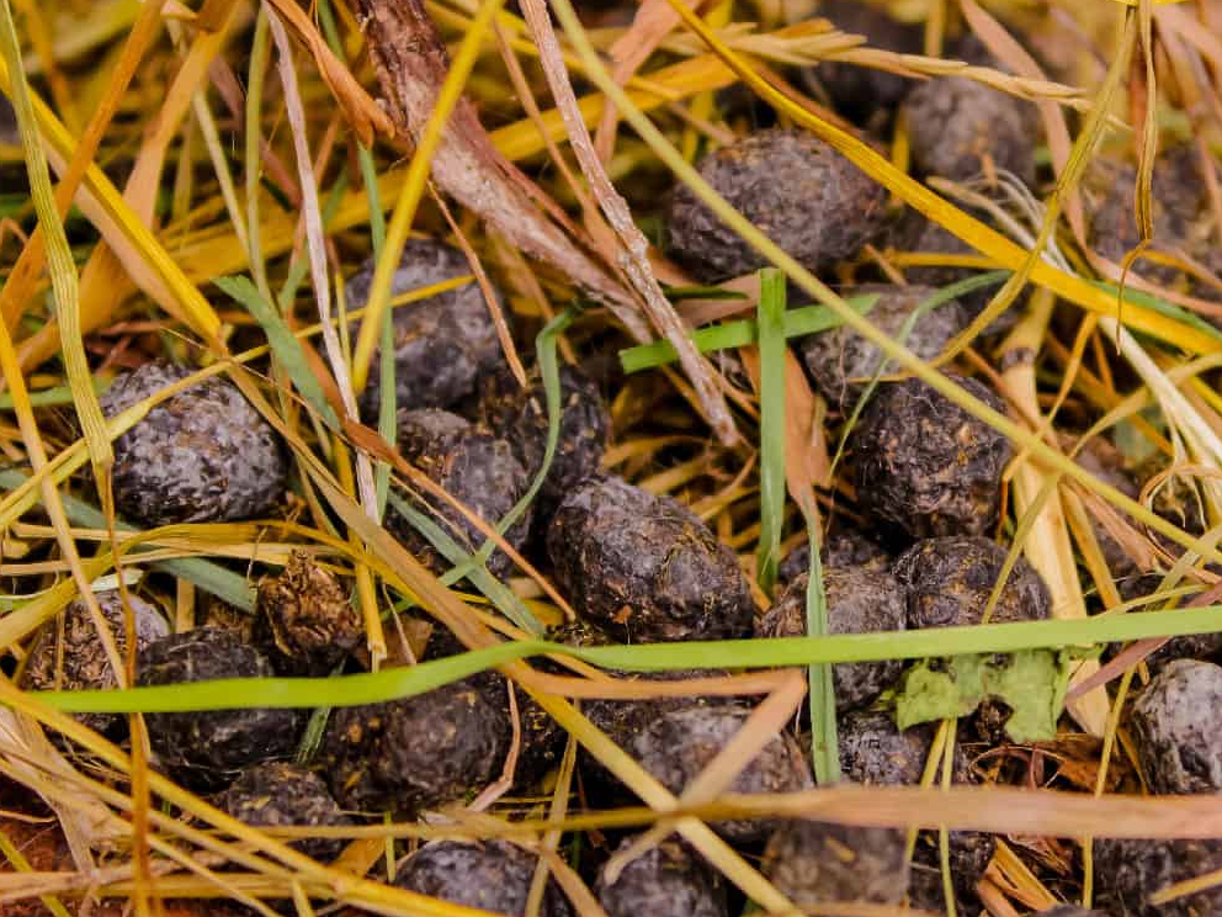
Estimate depth: the green grass blade at pixel (771, 422). Tell me briefly. Roughly 13.4 centimeters from the viewpoint.
